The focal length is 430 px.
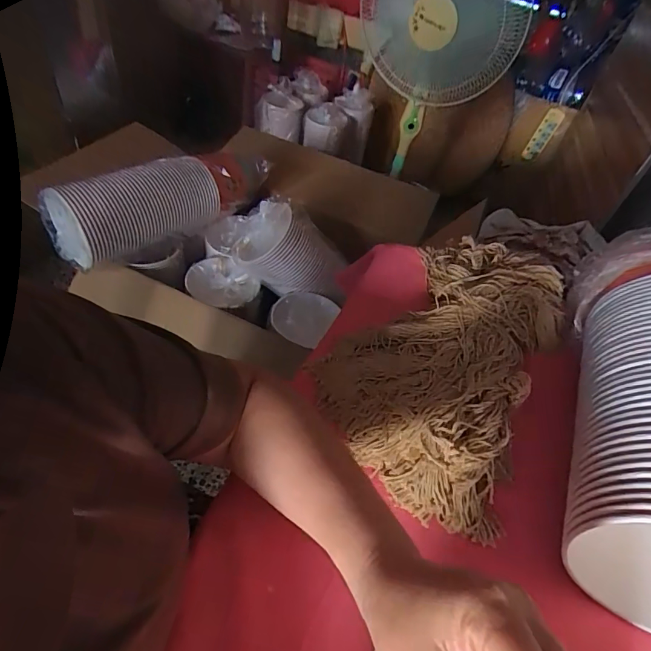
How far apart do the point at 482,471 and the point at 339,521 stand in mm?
188

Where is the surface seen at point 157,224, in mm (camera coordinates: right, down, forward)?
(-372, -223, 948)

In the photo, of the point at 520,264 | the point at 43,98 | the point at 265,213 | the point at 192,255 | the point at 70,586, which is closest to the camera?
the point at 70,586

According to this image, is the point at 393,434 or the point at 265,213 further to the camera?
the point at 265,213

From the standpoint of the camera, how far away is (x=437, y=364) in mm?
456

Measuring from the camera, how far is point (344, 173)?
1.249 m

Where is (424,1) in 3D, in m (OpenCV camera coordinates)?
(0.244, -0.800, 1.058)

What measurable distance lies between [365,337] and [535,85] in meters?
2.104

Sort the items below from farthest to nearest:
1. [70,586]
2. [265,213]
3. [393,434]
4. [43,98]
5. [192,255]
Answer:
[43,98], [192,255], [265,213], [393,434], [70,586]

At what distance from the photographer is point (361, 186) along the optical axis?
1.245 m

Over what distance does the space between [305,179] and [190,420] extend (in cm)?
106.1

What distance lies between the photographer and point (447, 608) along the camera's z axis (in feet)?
0.613

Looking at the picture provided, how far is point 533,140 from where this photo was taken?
1.989 m

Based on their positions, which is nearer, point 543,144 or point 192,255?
point 192,255

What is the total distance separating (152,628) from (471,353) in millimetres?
364

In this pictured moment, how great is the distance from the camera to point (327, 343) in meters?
0.510

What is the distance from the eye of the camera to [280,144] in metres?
1.327

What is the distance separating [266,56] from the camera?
6.302 feet

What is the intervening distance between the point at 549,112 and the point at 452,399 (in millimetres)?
2032

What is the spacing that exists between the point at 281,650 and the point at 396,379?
0.822 feet

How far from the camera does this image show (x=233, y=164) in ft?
3.530

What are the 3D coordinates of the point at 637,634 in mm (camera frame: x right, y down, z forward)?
(255, 252, 349)

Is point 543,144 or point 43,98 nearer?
point 43,98
